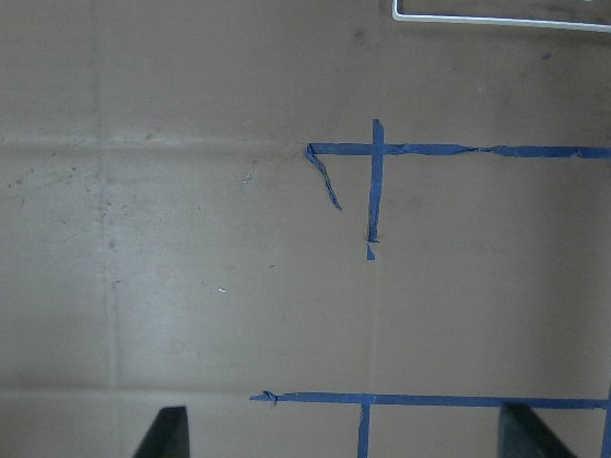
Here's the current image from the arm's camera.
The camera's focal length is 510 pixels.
Q: Find the distance between pixel (324, 109) and the camera.
(A) 214 millimetres (B) 47 millimetres (C) 455 millimetres (D) 100 millimetres
A: (C) 455 millimetres
Q: From where this photo was taken, how far away is pixel (179, 31)?
(A) 446 millimetres (B) 286 millimetres
A: (A) 446 millimetres
Q: Camera distance of pixel (353, 177)?
(A) 464 millimetres (B) 307 millimetres
A: (A) 464 millimetres
Q: camera to pixel (132, 249) distance pls
(A) 477 millimetres (B) 243 millimetres (C) 938 millimetres (D) 1842 millimetres
A: (A) 477 millimetres
Q: Could you check if pixel (66, 227) is closer to the camera than 230 millimetres?
(A) Yes (B) No
A: (B) No
Q: How far apart are pixel (353, 177) and pixel (324, 109) in real space, point to point?
(A) 122 millimetres (B) 66 millimetres
A: (B) 66 millimetres
